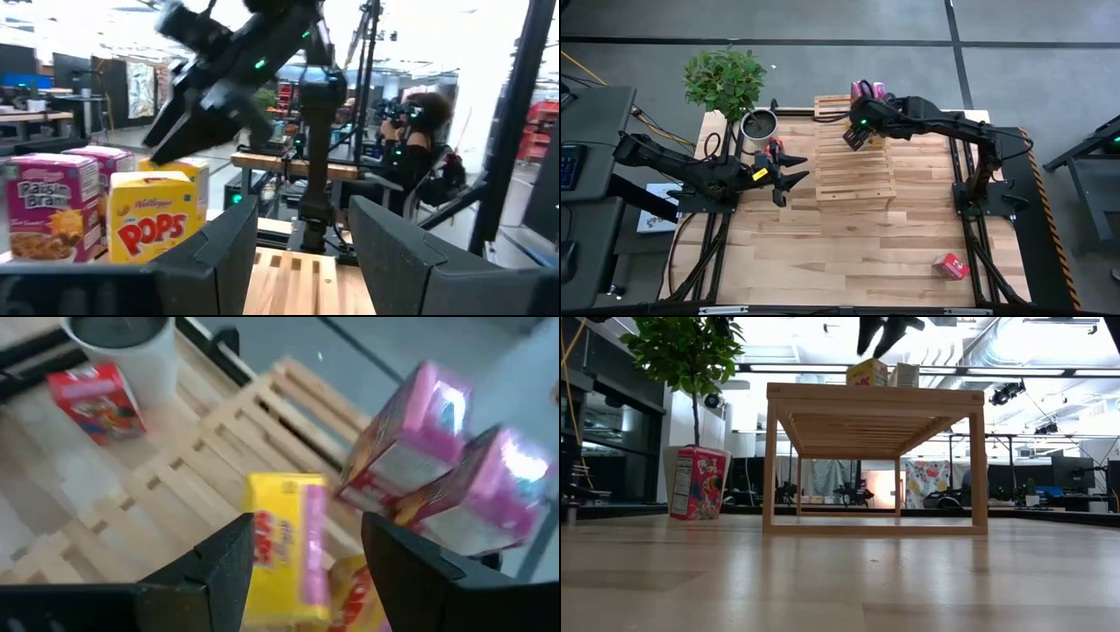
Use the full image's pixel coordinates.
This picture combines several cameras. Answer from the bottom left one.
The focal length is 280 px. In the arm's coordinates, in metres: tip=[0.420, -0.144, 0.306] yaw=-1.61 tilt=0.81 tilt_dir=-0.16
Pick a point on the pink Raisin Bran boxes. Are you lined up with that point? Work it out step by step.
Pink Raisin Bran boxes: at (409, 440)
Where the gripper would land if it went straight down: (296, 544)
Gap right in the image ≈ 0.066 m
Gap up in the image ≈ 0.060 m
Image right, in the arm's axes = (cos(yaw), sin(yaw)) = (cos(-1.61), sin(-1.61)) = (-0.039, -0.999)
Image up, in the arm's axes = (-sin(yaw), cos(yaw)) = (0.999, -0.039)
Move = gap right · image right + gap up · image up = 0.066 · (-0.039, -0.999) + 0.060 · (0.999, -0.039) = (0.057, -0.068) m
Target = tip + move = (0.420, -0.144) + (0.057, -0.068) = (0.477, -0.212) m
Length of the move = √(0.057² + (-0.068)²) = 0.089 m
Lined up (within 0.02 m)? 0.089 ≥ 0.02, so no
